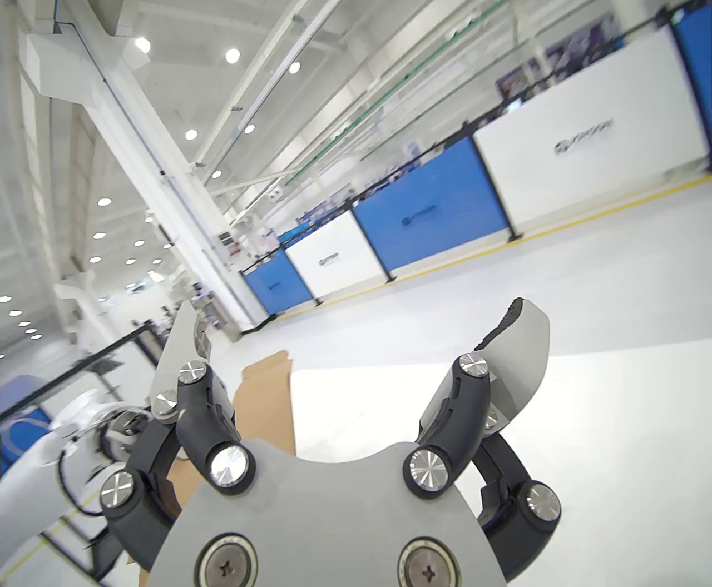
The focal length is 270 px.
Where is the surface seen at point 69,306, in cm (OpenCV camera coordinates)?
(-501.2, 33.9, 479.4)

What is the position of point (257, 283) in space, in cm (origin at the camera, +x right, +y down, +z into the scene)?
(-138.7, -6.2, 454.4)

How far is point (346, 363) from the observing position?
229.7cm

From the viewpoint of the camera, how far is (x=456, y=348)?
1.709m

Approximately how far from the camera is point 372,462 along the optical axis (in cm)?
6.0

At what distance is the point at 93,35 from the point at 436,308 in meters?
3.987

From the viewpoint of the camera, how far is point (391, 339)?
7.427ft

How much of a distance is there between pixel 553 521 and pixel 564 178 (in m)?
3.035

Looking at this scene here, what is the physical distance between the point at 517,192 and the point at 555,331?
159.0cm

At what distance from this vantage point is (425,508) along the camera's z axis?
0.051 m

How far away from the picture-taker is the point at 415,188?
2.809m

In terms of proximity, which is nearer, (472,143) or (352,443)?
(352,443)

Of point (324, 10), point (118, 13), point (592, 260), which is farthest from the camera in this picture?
point (324, 10)

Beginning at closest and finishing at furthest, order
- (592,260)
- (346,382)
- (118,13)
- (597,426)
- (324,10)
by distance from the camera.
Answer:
(597,426)
(346,382)
(592,260)
(118,13)
(324,10)

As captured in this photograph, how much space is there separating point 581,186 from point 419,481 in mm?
3100

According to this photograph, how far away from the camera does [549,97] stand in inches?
77.14

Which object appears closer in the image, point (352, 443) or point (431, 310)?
point (352, 443)

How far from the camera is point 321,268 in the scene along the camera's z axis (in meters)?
3.860

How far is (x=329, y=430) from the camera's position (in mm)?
519

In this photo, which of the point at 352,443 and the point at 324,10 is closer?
the point at 352,443

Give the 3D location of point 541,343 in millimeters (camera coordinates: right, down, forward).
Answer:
(70, 19, 86)

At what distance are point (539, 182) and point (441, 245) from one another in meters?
1.083

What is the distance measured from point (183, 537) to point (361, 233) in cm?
338.9
